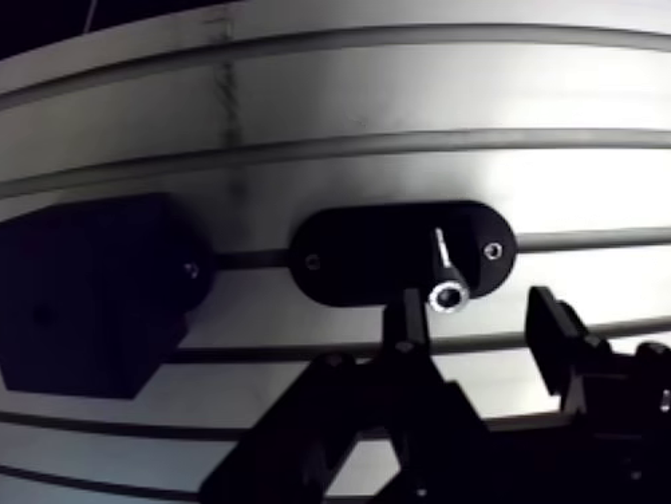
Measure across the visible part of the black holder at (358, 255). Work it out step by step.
True size ~ 10.4 cm
Edge pixels: (287, 256), (516, 256)
Size in the image = 516 - 287 = 229 px
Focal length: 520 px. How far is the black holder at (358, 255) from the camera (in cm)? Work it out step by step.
Depth = focal length * true size / size in the image = 520 * 10.4 / 229 = 23.6 cm
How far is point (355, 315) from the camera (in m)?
0.249
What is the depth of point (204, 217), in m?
0.237
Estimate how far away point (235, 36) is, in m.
0.214
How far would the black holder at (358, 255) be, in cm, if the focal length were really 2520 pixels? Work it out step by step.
Depth = focal length * true size / size in the image = 2520 * 10.4 / 229 = 114.4 cm
